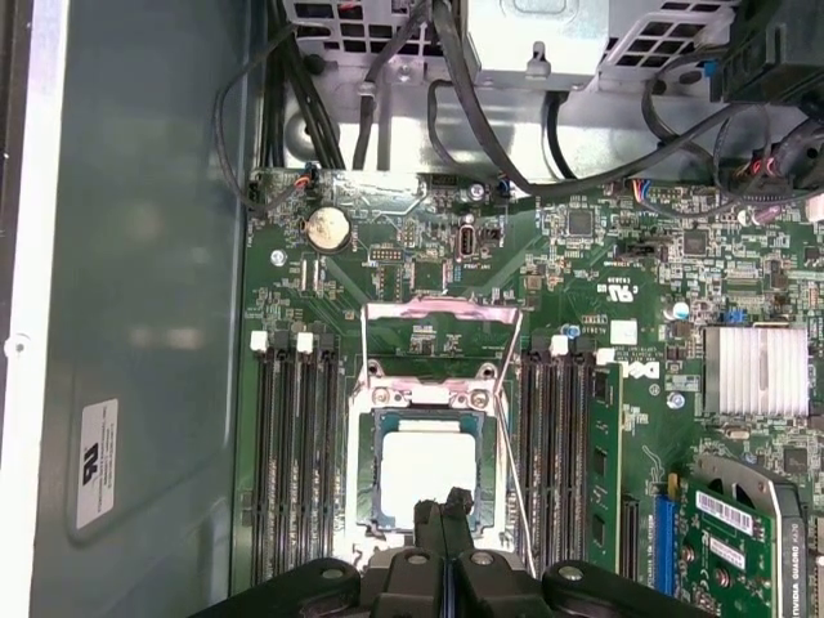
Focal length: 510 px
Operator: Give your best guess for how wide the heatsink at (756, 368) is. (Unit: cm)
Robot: 4.8 cm
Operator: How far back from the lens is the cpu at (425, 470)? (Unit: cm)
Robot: 23.6 cm
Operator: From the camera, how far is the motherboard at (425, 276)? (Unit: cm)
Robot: 24.9 cm
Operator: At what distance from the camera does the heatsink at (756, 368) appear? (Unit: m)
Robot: 0.243 m
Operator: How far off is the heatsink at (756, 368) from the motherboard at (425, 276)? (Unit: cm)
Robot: 16.6 cm
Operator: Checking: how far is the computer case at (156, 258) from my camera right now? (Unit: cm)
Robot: 16.2 cm
